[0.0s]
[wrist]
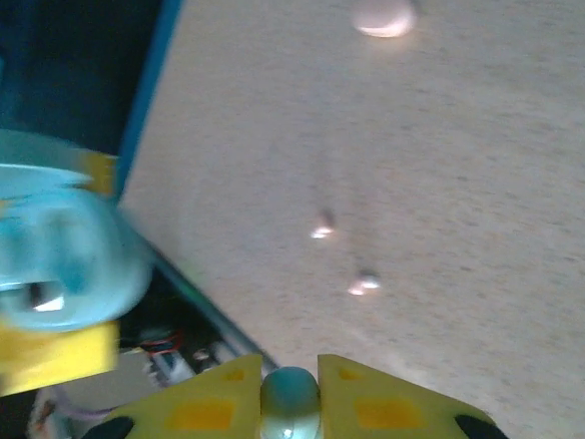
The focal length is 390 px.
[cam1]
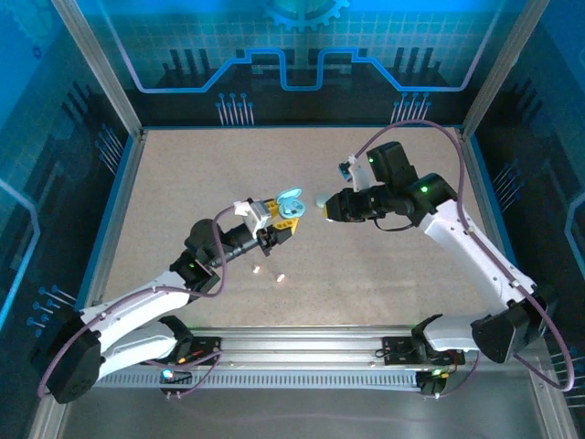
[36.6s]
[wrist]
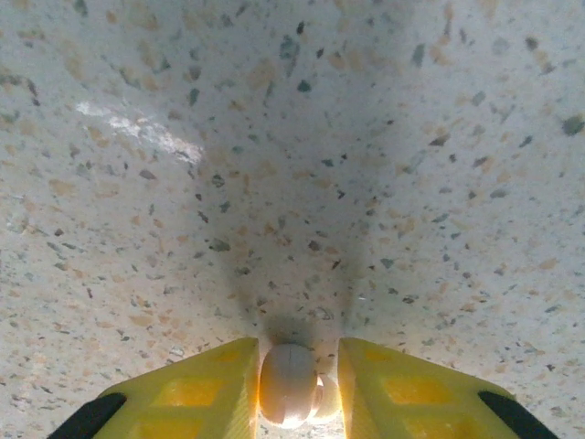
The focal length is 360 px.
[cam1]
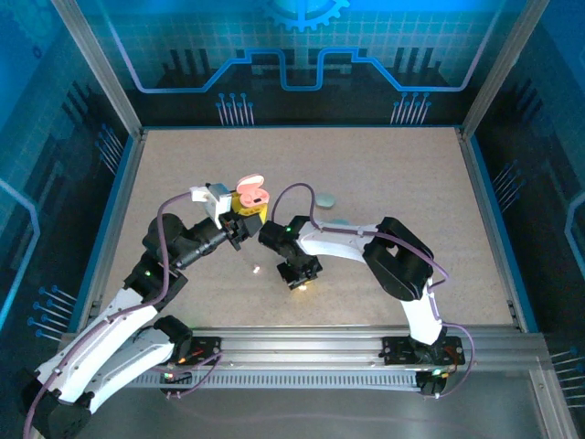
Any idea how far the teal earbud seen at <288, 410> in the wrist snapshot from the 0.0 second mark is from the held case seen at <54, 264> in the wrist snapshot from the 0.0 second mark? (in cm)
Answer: approx. 7.5 cm
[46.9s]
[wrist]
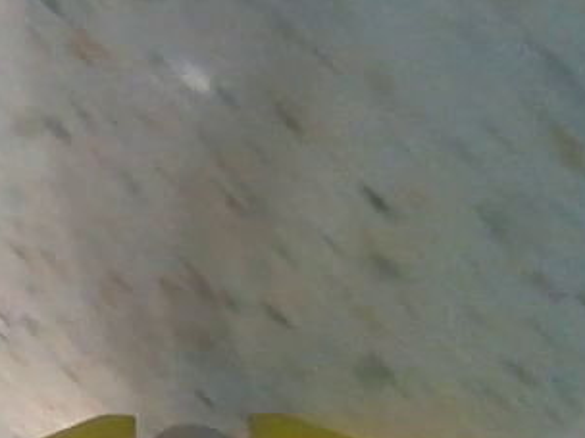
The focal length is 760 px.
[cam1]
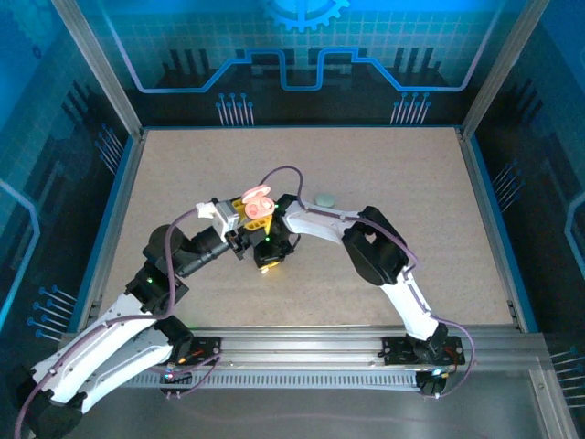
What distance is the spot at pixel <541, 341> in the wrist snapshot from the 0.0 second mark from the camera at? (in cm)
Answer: approx. 28.0 cm
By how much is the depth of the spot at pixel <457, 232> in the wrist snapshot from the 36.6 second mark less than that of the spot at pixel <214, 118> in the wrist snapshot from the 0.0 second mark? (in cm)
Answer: 47.2 cm
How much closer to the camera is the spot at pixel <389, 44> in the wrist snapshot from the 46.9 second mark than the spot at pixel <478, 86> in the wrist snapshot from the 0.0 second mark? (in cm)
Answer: 25.9 cm
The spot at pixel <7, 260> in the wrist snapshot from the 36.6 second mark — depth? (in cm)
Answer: approx. 8.2 cm
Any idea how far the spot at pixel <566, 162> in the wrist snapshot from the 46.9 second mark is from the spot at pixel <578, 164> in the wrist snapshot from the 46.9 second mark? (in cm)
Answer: approx. 0.1 cm
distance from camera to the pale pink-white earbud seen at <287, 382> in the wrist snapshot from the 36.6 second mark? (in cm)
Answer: approx. 8.6 cm
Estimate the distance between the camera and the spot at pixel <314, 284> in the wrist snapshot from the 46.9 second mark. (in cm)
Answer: approx. 8.4 cm
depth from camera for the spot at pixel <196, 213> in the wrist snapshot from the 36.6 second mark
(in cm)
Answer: approx. 7.4 cm
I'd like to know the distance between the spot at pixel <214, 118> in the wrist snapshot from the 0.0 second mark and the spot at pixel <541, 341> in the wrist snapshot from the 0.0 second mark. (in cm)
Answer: approx. 45.2 cm
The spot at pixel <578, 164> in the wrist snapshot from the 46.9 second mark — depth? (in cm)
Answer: approx. 7.0 cm
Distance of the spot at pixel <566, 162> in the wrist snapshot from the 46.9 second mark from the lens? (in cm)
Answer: approx. 7.0 cm
